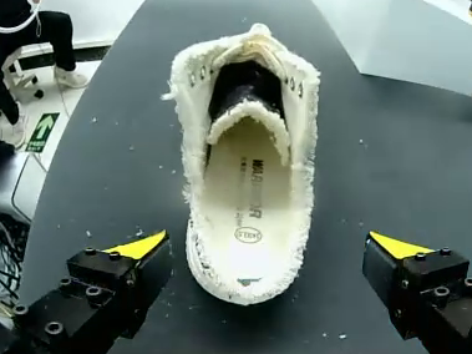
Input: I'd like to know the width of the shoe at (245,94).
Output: approx. 7.6 cm
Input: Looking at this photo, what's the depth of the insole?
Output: approx. 18.8 cm
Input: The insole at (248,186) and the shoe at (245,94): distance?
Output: approx. 6.5 cm
